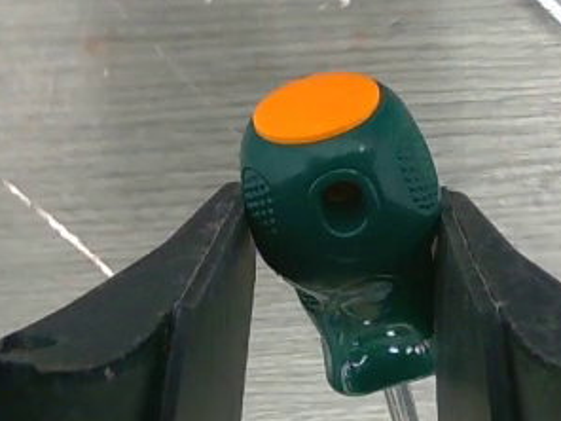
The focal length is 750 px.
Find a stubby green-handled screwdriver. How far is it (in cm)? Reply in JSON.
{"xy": [340, 183], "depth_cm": 11.9}
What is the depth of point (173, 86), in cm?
19.3
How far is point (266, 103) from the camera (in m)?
0.128
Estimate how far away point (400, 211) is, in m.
0.121
